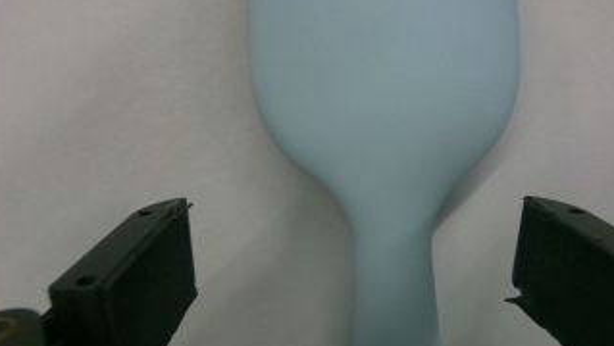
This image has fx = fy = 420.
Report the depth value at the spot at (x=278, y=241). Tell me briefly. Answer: Looks like 13.6 centimeters.
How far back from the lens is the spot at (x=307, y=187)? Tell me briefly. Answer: The spot at (x=307, y=187) sits about 13.9 centimeters away.
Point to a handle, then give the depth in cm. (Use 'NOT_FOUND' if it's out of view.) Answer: (x=395, y=306), 8.8 centimeters
